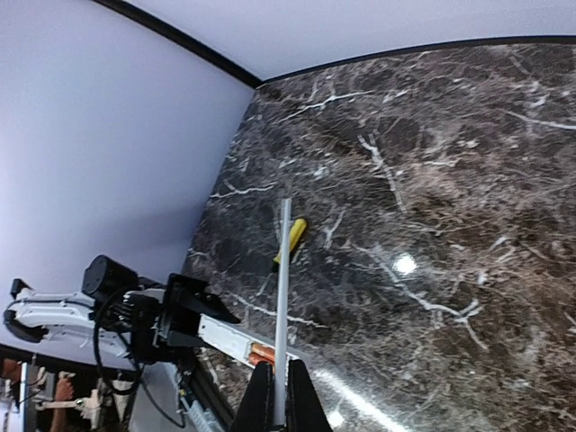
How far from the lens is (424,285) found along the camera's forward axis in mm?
324

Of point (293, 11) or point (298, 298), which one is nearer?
point (298, 298)

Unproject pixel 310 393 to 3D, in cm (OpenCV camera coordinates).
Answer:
(0.8, 4.6, 7.1)

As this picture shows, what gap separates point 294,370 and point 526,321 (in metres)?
0.280

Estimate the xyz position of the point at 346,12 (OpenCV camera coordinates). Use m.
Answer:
(0.119, -0.358, 0.450)

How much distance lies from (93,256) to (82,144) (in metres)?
0.294

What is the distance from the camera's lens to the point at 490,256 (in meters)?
0.273

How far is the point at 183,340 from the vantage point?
336mm

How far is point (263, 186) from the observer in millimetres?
647

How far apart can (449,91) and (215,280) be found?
58.8 centimetres

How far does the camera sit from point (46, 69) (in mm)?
556

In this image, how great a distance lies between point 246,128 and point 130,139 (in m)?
0.310

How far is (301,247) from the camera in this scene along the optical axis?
0.503 meters

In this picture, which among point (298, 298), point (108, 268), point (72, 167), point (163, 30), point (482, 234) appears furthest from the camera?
point (163, 30)

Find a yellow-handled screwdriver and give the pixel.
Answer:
(292, 238)

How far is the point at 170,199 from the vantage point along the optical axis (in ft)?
2.662

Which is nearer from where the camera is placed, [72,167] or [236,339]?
[236,339]

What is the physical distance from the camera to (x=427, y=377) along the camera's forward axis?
0.280 meters
